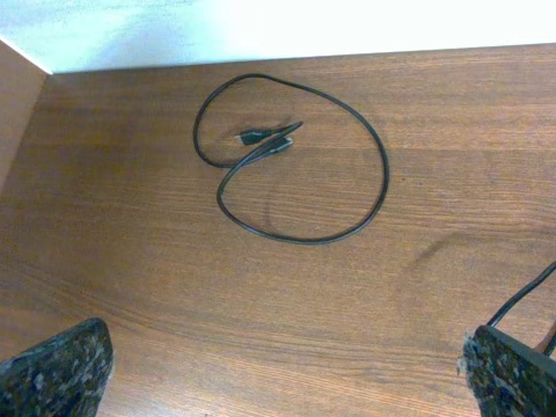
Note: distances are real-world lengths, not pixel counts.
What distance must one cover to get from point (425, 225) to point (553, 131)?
18.0cm

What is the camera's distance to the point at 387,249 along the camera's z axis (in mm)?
432

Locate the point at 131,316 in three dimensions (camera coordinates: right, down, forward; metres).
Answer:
(-0.198, 0.147, 0.518)

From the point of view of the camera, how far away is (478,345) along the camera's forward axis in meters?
0.090

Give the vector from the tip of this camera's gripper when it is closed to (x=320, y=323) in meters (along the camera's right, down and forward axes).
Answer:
(0.045, 0.099, 0.337)

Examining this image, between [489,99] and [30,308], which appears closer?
[489,99]

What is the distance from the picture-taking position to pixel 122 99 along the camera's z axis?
2.163ft

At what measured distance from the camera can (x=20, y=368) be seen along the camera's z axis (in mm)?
68

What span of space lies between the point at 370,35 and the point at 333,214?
9.72 inches

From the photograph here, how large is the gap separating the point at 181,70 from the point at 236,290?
38.5cm

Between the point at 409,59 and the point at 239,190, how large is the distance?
292 millimetres

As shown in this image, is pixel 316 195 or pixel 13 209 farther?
pixel 13 209

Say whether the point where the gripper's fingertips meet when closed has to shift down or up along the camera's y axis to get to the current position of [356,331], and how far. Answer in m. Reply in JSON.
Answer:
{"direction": "down", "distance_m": 0.104}

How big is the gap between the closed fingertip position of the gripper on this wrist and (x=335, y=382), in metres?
0.355

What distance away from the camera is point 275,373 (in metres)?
0.432

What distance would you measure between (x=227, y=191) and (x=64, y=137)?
0.354m

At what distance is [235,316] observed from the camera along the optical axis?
18.47 inches

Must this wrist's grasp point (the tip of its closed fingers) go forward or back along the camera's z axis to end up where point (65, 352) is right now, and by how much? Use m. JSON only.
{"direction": "back", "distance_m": 0.018}

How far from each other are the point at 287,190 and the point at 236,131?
0.129 m

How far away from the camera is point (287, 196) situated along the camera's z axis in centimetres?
49.7

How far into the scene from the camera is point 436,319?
1.289ft

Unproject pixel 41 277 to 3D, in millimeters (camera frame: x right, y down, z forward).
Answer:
(-363, 106, 592)

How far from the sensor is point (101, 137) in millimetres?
646

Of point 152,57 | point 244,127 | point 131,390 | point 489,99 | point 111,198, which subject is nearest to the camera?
point 489,99

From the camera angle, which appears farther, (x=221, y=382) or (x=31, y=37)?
(x=31, y=37)

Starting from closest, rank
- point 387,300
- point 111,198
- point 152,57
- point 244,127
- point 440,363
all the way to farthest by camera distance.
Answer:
point 440,363
point 387,300
point 244,127
point 111,198
point 152,57

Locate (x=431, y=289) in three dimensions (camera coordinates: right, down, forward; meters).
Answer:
(0.169, 0.089, 0.404)
